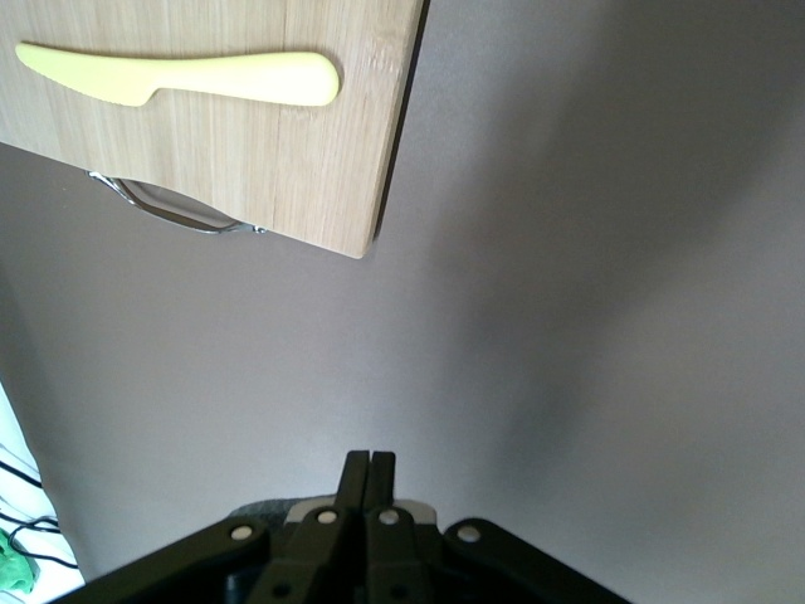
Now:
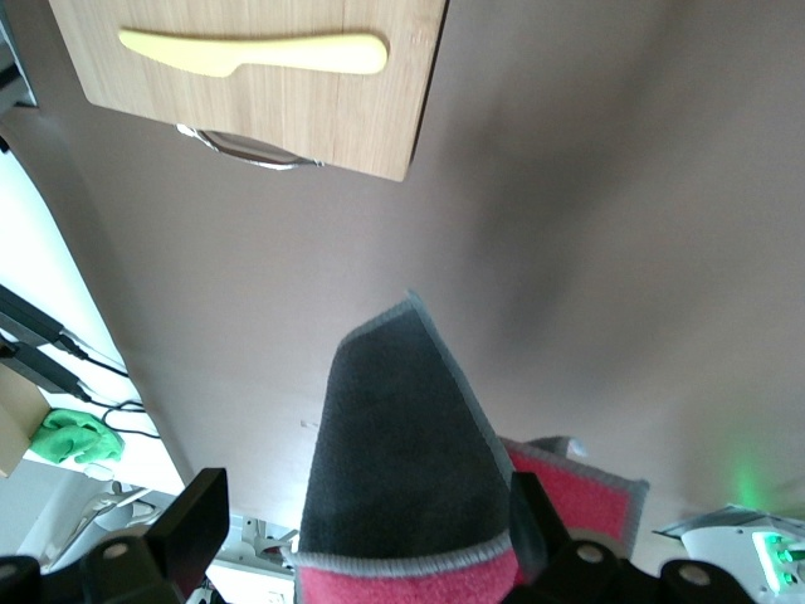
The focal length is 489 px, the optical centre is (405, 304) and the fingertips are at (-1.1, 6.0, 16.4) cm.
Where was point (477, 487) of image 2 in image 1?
out of view
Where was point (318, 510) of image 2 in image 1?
out of view
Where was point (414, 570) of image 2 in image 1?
out of view
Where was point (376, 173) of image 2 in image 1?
[328, 245]
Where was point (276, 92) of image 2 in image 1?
[203, 130]
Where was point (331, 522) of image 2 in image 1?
out of view
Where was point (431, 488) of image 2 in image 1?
out of view
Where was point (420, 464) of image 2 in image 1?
out of view
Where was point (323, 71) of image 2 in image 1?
[259, 101]
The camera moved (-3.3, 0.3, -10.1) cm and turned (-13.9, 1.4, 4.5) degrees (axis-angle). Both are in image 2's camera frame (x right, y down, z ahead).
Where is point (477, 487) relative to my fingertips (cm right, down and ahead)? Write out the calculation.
In image 1: out of view, so can't triangulate
Depth ≈ 20.5 cm
Right of the camera = (x − centre x) × depth / focal length = (477 − 405) × 20.5 / 489 = 3.0 cm
Down from the camera = (y − centre y) × depth / focal length = (487 − 304) × 20.5 / 489 = 7.7 cm
Offset = (right, down, depth) − fingertips = (3.0, 7.7, 20.5) − (-1.1, 6.0, 16.4) = (4.1, 1.7, 4.1) cm
Between the fingers? no
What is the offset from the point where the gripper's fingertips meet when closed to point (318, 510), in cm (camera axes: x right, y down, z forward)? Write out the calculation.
In image 1: out of view, so can't triangulate
Depth ≈ 21.3 cm
Right of the camera = (x − centre x) × depth / focal length = (318 − 405) × 21.3 / 489 = -3.8 cm
Down from the camera = (y − centre y) × depth / focal length = (510 − 304) × 21.3 / 489 = 9.0 cm
Offset = (right, down, depth) − fingertips = (-3.8, 9.0, 21.3) − (-1.1, 6.0, 16.4) = (-2.7, 3.0, 4.9) cm
Between the fingers? no
